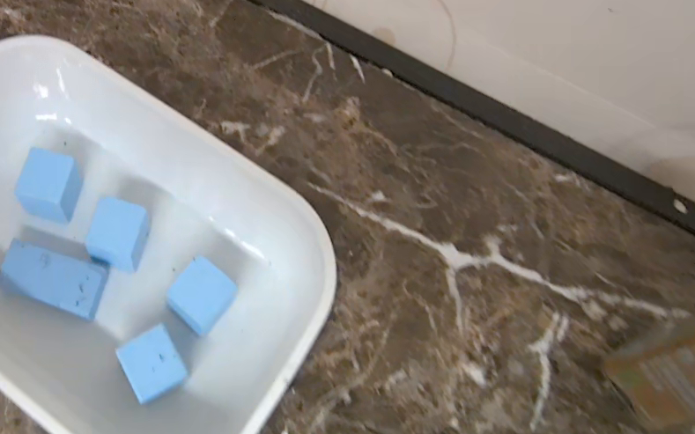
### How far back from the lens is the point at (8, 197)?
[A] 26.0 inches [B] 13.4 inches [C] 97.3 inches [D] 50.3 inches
[B]

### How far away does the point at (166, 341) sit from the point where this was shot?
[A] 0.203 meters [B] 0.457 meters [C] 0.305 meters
[C]

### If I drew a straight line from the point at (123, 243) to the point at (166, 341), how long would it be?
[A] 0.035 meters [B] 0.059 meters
[B]

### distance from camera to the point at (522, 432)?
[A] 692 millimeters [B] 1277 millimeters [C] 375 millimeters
[C]

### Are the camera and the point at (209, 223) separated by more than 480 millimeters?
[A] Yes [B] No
[B]

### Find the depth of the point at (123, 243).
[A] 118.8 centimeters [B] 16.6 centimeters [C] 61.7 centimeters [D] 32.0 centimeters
[D]

